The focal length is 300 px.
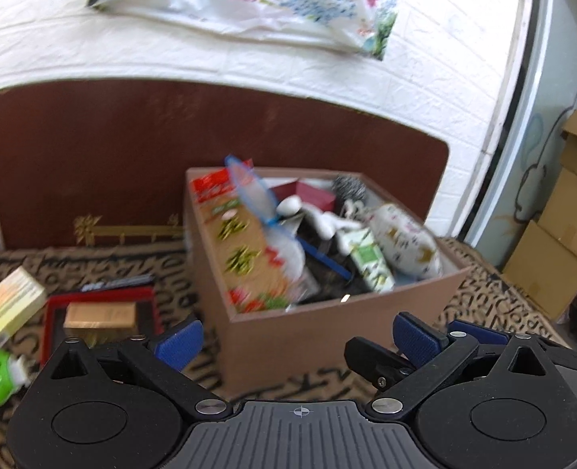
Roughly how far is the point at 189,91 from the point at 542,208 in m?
1.470

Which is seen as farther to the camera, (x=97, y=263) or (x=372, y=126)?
(x=372, y=126)

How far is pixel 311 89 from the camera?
44.9 centimetres

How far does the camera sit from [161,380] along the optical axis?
0.068 m

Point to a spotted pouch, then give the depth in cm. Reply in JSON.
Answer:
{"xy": [405, 240], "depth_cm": 32.6}

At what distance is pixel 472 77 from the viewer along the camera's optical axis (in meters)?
0.551

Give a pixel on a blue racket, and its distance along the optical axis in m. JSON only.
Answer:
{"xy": [253, 192], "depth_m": 0.350}

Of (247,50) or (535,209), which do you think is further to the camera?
(535,209)

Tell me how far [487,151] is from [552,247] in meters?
0.610

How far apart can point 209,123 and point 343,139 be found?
22.0 cm

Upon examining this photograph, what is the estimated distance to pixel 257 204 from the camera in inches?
13.81

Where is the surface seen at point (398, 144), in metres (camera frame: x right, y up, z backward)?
(0.205, 0.172, -0.522)

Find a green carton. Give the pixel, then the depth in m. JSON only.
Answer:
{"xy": [371, 260], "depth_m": 0.338}

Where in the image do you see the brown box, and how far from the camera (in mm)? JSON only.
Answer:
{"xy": [327, 328], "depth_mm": 252}

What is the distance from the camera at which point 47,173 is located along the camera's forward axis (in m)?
0.327

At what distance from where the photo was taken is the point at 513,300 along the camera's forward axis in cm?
49.3

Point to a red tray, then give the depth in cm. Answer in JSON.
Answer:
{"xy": [148, 315], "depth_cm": 31.2}

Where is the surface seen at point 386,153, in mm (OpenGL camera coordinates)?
(180, 151, -523)

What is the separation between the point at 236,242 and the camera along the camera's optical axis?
0.309m

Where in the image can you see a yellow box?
[4, 306]

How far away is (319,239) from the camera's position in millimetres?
329

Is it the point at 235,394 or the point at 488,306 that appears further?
the point at 488,306

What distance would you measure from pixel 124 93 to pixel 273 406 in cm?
41.1
